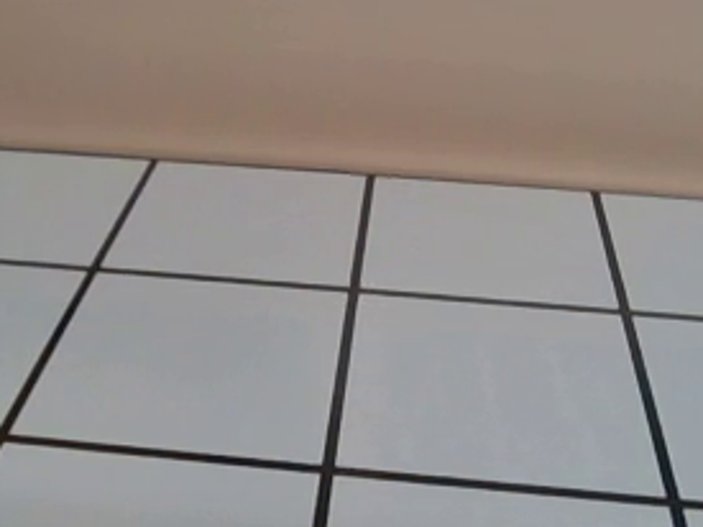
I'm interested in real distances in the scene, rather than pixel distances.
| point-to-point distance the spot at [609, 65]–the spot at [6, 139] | 298 mm |
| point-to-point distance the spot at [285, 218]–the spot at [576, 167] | 154 mm |
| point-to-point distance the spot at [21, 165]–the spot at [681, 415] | 304 mm |
